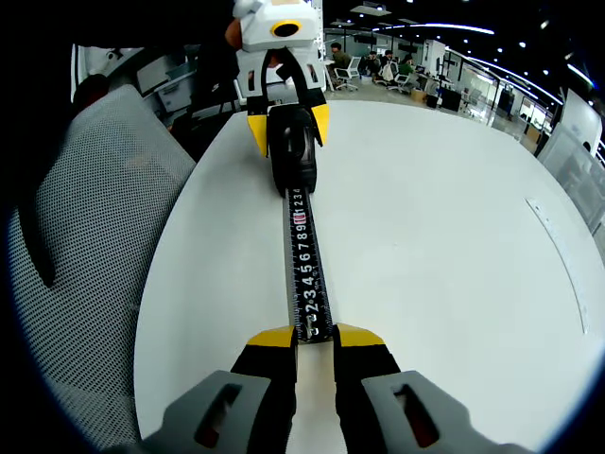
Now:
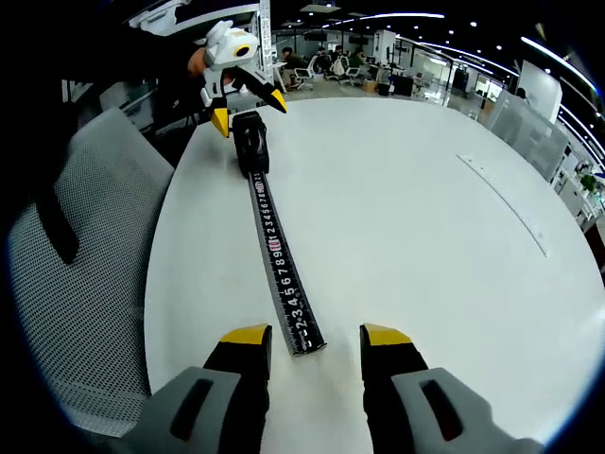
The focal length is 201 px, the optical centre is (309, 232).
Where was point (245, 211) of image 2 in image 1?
[273, 248]
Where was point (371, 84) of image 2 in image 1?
[420, 94]
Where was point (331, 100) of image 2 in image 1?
[388, 105]
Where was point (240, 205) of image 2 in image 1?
[268, 237]
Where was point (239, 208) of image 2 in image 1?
[266, 241]
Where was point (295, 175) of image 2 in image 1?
[348, 201]
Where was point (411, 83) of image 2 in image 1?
[459, 98]
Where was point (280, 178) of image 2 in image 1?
[327, 202]
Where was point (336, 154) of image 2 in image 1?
[401, 178]
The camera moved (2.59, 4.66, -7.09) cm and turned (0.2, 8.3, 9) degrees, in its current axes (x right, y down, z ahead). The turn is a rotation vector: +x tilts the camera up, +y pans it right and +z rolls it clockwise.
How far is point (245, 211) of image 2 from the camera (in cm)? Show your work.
Match in image 1: (273, 248)
Lens distortion: small
Corrected for the turn = (273, 248) rotated by (-0.2, -8.3, -9) degrees = (245, 257)
Parallax in y = 257 - 211 = 46 px
Pixels from centre = 257 - 232 = 25 px
Depth = (focal length * move down - pixels from centre * move ahead) / parallax = (201 * 4.66 - 25 * (-7.09)) / 46 = (936.66 - (-177.25)) / 46 = 1113.91 / 46 = 24.2 cm
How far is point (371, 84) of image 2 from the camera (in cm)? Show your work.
Match in image 1: (420, 94)
Lens distortion: too large to triangulate
Estimated depth ≈ 331.5 cm
